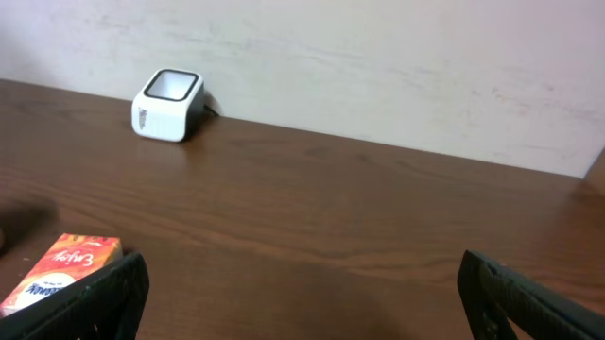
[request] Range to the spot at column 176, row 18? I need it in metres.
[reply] 0.521 metres from the camera.
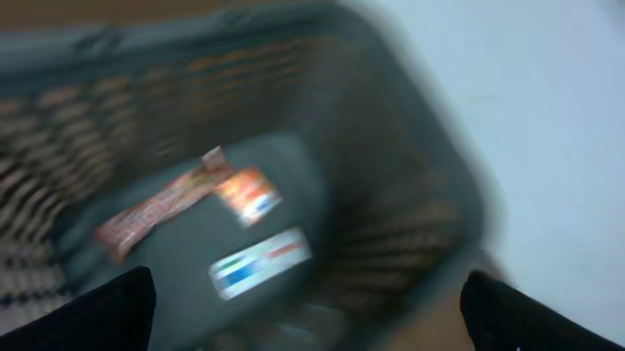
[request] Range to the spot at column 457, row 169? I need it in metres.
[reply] 0.319 metres from the camera.
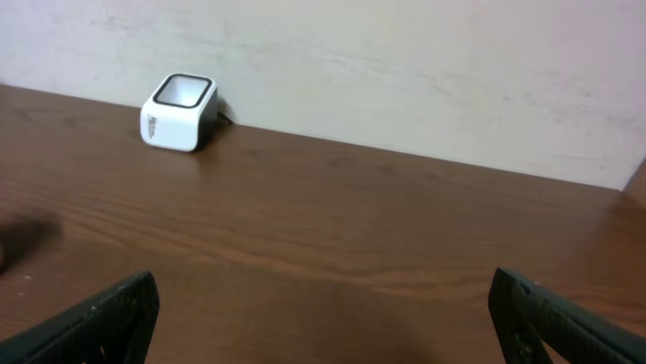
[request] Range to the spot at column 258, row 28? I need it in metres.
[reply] 0.518 metres from the camera.
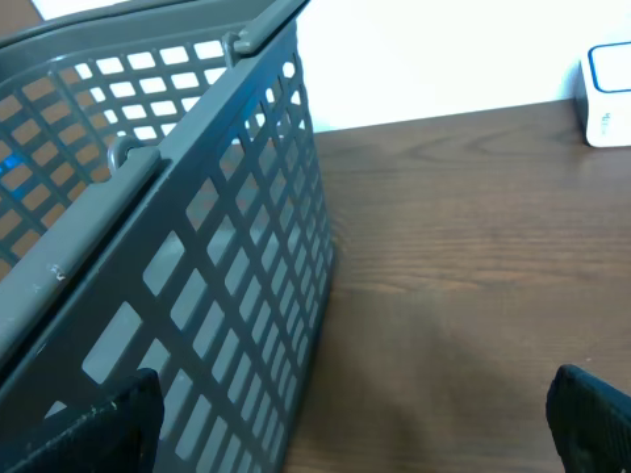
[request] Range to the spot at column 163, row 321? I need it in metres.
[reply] 0.173 metres from the camera.
